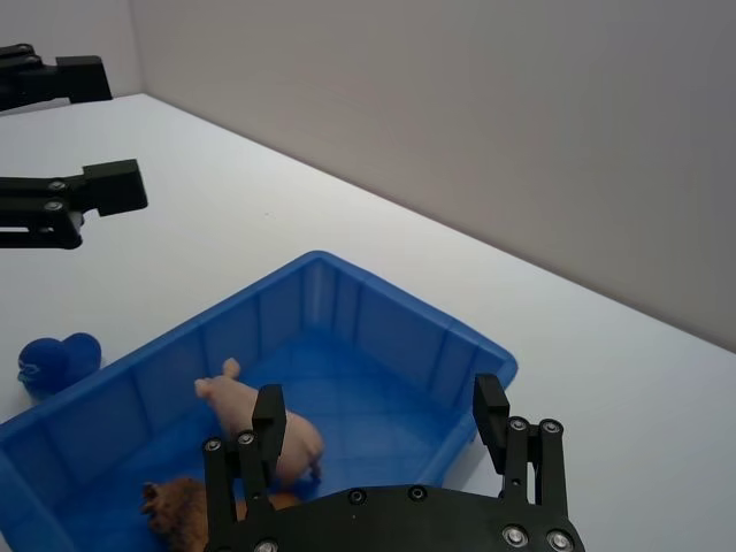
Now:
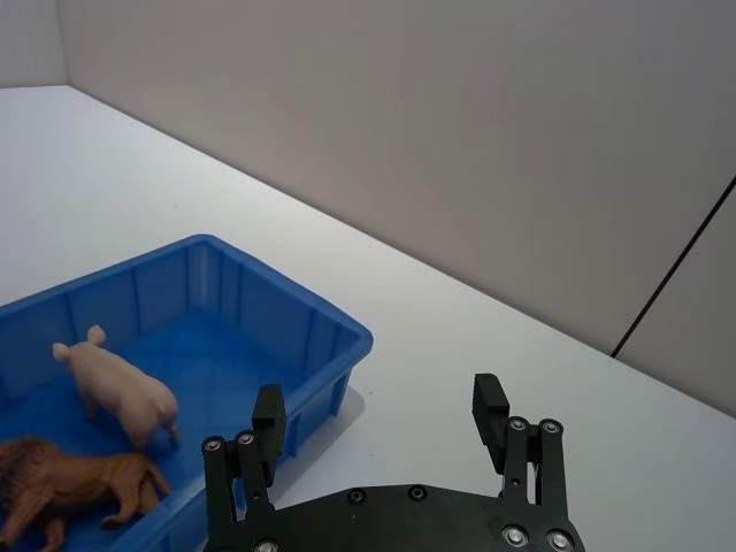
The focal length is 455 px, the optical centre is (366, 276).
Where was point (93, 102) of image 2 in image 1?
[173, 111]
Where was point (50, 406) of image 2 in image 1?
[190, 438]
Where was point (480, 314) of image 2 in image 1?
[600, 318]
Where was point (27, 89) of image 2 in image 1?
[112, 103]
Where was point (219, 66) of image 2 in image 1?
[299, 65]
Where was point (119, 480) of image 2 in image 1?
hidden
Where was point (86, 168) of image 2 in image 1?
[178, 180]
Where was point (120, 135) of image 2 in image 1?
[203, 142]
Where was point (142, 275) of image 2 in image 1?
[264, 299]
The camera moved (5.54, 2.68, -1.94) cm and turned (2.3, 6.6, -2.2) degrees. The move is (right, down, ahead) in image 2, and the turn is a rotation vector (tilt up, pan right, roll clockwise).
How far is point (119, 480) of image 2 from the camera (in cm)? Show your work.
In image 1: hidden, so can't triangulate
Depth by eye ≈ 24.2 cm
